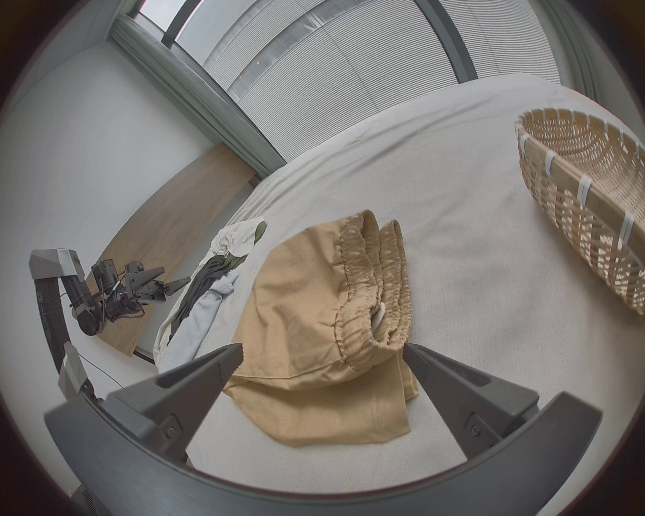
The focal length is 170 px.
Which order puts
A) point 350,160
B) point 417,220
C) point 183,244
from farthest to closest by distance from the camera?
1. point 183,244
2. point 350,160
3. point 417,220

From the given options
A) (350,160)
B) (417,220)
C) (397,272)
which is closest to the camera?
(397,272)

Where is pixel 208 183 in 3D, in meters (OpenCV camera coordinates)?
(-0.766, -0.512, 0.994)

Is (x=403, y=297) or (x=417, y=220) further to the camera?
(x=417, y=220)

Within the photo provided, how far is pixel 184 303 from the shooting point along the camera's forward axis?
484mm

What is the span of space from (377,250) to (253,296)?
0.684ft

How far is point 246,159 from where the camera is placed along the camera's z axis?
1.189 m

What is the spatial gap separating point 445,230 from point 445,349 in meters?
0.121

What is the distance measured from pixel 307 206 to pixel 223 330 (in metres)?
0.346

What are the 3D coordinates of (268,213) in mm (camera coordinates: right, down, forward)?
(-190, -161, 596)

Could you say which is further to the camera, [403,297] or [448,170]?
[448,170]

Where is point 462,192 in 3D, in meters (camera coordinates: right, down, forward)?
(0.176, -0.083, 0.172)

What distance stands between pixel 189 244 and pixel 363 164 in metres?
0.996

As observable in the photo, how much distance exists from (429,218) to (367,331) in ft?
0.530

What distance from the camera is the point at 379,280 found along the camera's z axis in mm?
151

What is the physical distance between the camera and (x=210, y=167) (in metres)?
1.015

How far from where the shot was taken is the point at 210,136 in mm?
1063

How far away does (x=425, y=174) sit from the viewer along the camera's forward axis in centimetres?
23.4

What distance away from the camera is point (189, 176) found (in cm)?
89.7

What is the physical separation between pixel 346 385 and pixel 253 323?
15.3 centimetres

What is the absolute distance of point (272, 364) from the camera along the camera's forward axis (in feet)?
0.480

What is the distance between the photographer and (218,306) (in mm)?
404
